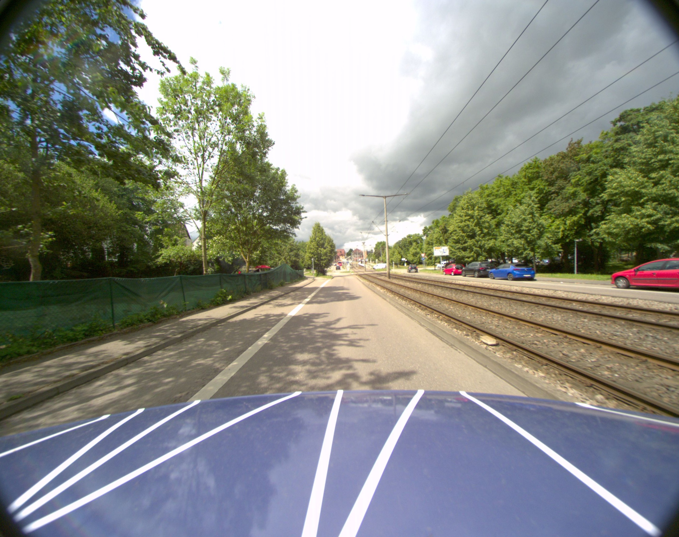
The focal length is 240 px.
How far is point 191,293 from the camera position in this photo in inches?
356

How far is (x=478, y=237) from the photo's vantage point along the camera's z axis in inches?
1179

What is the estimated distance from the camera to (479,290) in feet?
47.0

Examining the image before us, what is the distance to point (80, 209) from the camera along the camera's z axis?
16.6 meters

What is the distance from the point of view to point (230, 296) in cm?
1161

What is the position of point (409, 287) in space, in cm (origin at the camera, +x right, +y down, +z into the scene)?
(532, 126, 1841)

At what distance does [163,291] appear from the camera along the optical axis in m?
7.72

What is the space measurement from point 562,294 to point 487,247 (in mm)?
20981

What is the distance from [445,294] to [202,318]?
11.9 m

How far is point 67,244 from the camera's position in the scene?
19238 mm

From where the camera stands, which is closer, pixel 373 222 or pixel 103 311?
pixel 103 311

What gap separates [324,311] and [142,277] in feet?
79.5

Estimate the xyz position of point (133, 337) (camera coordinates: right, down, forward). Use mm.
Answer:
(-5196, 1669, 5981)

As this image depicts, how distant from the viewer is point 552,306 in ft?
29.7

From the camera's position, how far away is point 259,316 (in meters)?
9.10

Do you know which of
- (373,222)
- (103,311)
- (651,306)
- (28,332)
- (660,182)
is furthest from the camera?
(373,222)

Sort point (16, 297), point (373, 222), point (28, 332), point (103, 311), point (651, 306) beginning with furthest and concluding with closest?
1. point (373, 222)
2. point (651, 306)
3. point (103, 311)
4. point (28, 332)
5. point (16, 297)

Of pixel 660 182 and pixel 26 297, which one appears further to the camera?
pixel 660 182

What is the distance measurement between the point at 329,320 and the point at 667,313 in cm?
951

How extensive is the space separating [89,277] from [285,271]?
59.5ft

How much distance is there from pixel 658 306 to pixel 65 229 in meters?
27.7

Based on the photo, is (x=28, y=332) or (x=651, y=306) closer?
(x=28, y=332)

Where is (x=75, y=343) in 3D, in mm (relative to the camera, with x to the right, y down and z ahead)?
(-5619, 1525, 5040)
